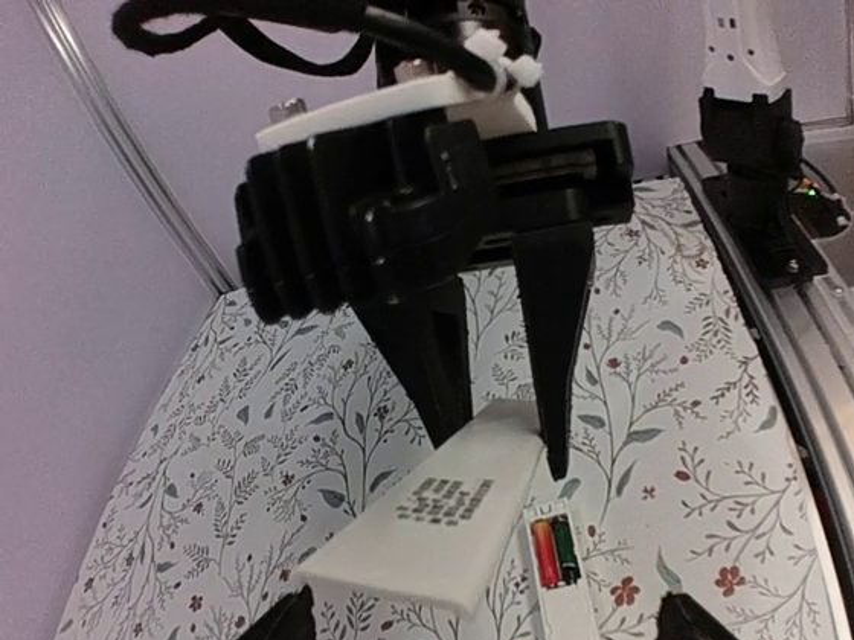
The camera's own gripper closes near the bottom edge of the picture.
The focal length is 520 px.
left/right distance from the fingertips to the battery at pixel <560, 524>
Report lengths in mm.
Right 45 mm.
Camera distance of the battery at pixel <560, 524>, in mm?
306 mm.
